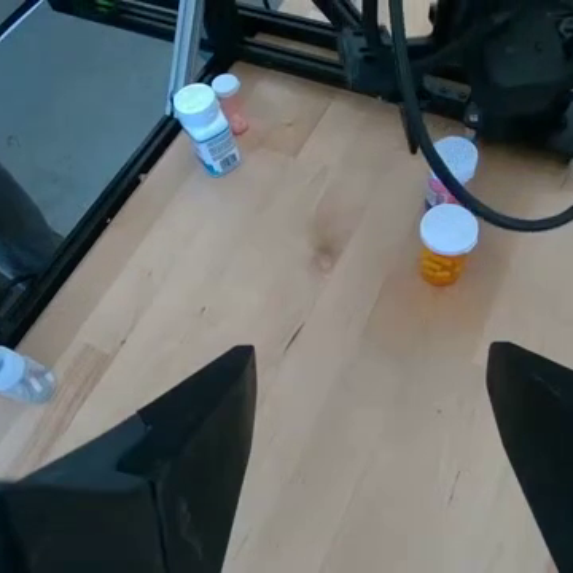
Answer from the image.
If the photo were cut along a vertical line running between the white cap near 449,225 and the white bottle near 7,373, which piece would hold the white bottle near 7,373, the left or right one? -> left
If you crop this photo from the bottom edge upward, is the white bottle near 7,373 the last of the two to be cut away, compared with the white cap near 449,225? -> no
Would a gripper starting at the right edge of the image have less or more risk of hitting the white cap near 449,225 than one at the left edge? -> more
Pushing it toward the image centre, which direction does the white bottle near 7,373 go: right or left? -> right
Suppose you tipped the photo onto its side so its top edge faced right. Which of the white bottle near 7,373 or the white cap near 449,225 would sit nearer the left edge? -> the white bottle
